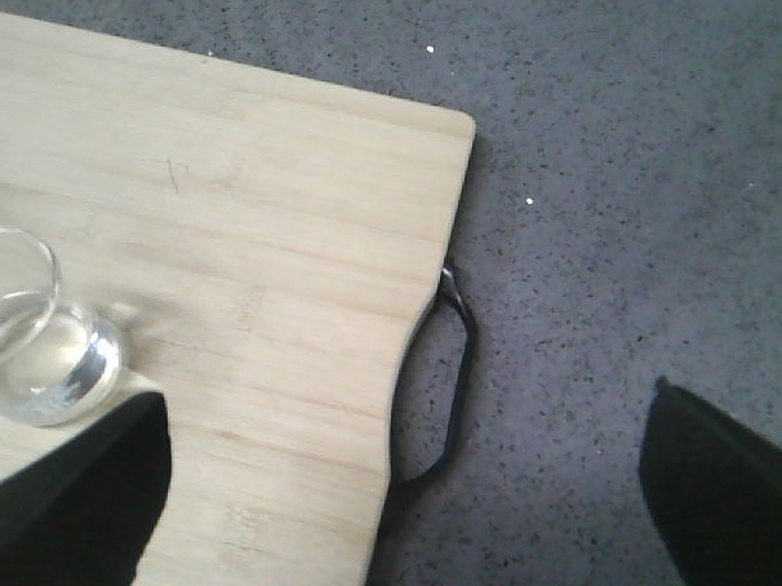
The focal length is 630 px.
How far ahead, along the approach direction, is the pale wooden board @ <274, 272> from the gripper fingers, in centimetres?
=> about 14.1 centimetres
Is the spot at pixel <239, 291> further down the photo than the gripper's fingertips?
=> no
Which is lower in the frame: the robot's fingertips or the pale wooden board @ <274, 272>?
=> the robot's fingertips
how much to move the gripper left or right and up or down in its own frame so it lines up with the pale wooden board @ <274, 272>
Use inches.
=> left 2.2 inches; down 0.9 inches
